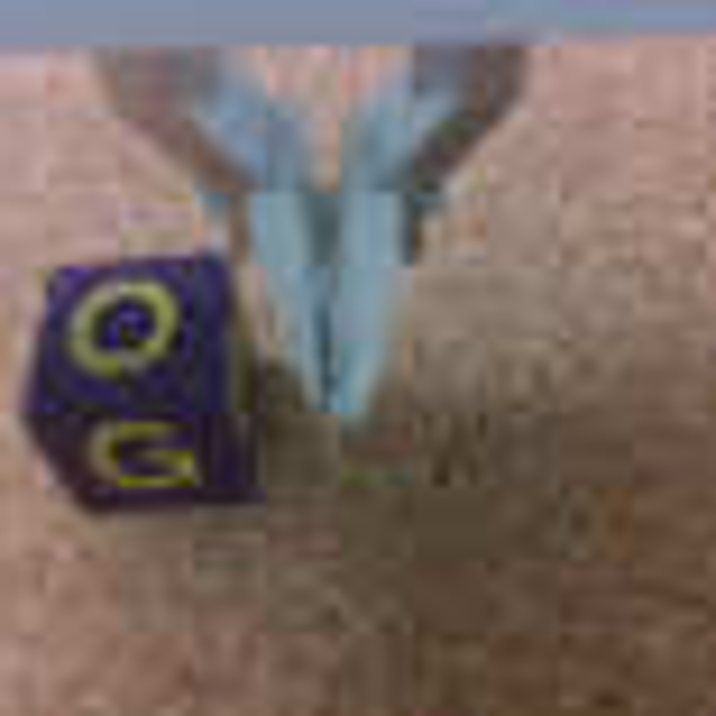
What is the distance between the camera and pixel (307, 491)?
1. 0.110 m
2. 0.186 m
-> 2.
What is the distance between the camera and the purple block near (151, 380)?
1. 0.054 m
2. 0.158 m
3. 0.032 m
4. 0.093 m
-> 2.
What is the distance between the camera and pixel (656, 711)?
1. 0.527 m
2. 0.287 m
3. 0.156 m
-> 3.
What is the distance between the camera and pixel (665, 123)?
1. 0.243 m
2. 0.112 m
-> 1.
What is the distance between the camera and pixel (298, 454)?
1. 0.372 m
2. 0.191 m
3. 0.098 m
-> 2.
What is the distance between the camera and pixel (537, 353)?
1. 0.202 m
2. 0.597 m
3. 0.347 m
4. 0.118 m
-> 1.
